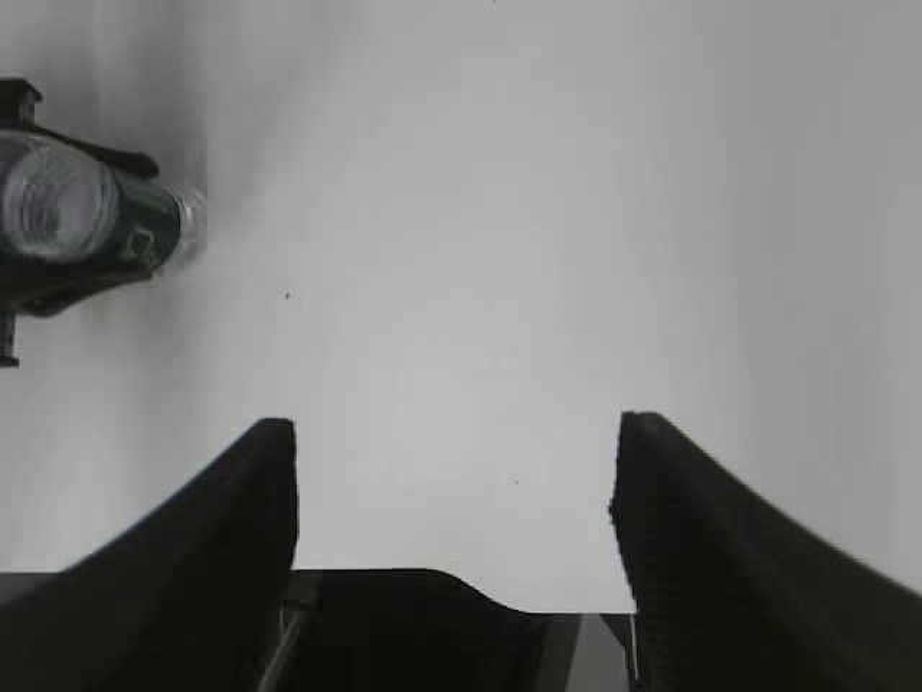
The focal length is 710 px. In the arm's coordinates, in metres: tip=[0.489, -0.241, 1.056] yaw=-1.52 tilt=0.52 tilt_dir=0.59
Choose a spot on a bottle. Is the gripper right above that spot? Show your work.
Bottle: pixel (64, 201)
Going straight down, the gripper lands at: (590, 372)
Offset right in the image ≈ -0.226 m
Offset up in the image ≈ 0.083 m
Image right, in the arm's axes = (cos(yaw), sin(yaw)) = (cos(-1.52), sin(-1.52)) = (0.051, -0.999)
Image up, in the arm's axes = (-sin(yaw), cos(yaw)) = (0.999, 0.051)
Move = offset right · image right + offset up · image up = -0.226 · (0.051, -0.999) + 0.083 · (0.999, 0.051) = (0.071, 0.230) m
Target = tip + move = (0.489, -0.241) + (0.071, 0.230) = (0.560, -0.011) m
Length of the move = √(0.071² + 0.230²) = 0.241 m
Lined up (within 0.02 m)? 0.241 ≥ 0.02, so no
